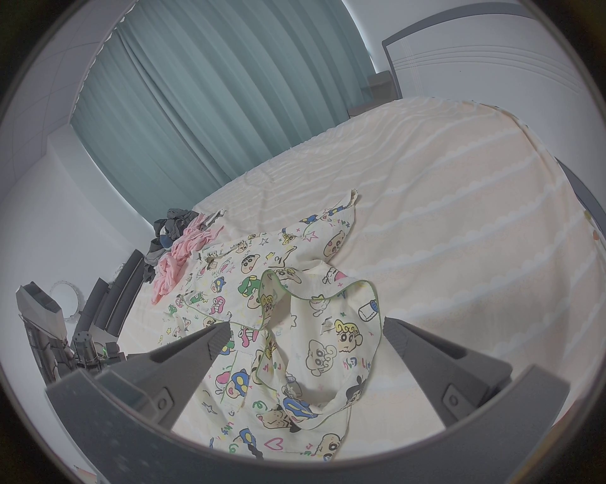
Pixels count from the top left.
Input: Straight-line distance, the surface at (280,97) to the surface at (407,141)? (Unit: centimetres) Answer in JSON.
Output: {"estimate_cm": 120.8}
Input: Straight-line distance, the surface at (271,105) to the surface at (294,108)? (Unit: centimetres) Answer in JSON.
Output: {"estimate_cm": 18.4}
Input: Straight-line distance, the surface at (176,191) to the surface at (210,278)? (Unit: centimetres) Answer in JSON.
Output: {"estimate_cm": 188.2}
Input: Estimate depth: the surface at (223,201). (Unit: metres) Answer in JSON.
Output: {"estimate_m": 0.942}
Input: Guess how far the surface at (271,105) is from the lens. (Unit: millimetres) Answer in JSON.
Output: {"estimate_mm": 1059}
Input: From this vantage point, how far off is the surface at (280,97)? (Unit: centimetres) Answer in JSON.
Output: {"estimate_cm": 101.3}
